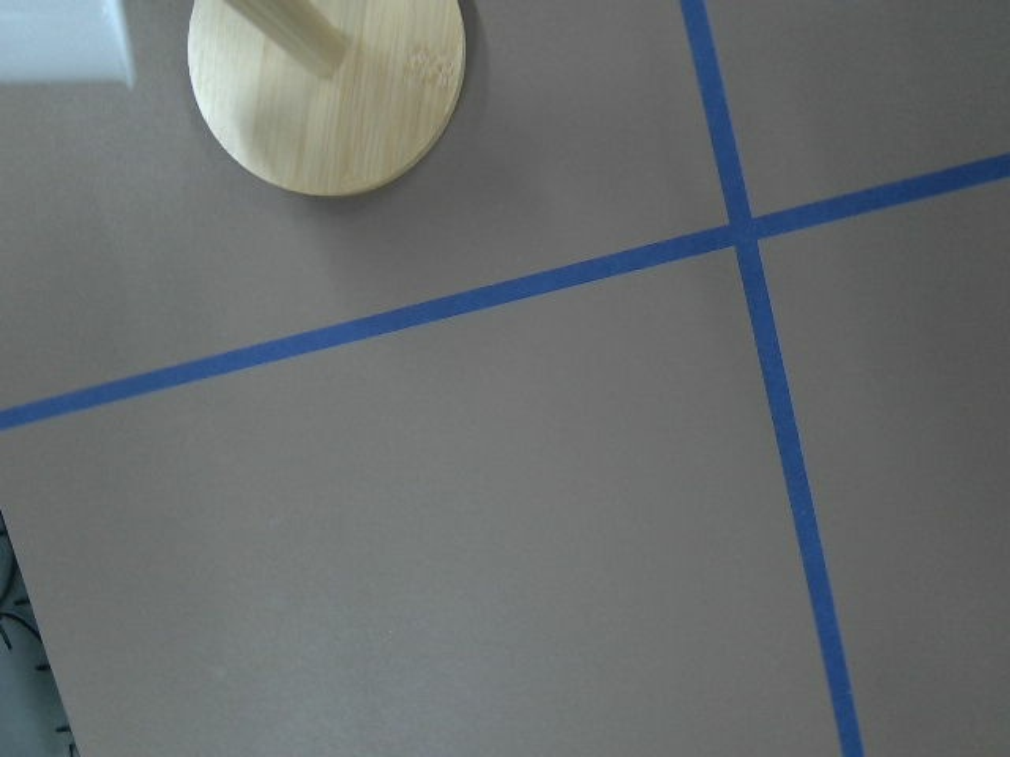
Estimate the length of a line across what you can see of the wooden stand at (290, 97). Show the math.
Real span ≈ 12.1 cm
Edge pixels: (196, 97), (456, 97)
Span in pixels = 456 - 196 = 260 px
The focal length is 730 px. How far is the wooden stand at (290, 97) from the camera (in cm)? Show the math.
Distance from the camera = focal length · real span / span in pixels = 730 · 12.1 / 260 = 34.0 cm
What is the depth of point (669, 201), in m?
0.33
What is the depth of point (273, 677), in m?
0.38
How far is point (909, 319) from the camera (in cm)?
32.8
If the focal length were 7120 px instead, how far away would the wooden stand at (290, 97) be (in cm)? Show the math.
Distance from the camera = focal length · real span / span in pixels = 7120 · 12.1 / 260 = 331.4 cm
